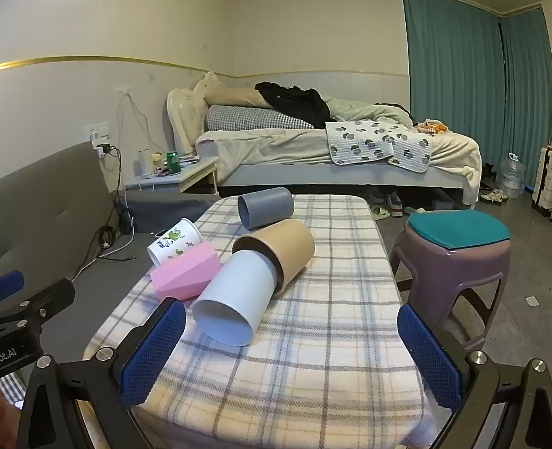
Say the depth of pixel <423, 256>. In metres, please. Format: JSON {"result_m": 0.502}
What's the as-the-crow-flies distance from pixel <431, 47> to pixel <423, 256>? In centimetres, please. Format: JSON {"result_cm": 313.6}
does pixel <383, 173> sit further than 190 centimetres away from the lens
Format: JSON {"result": false}
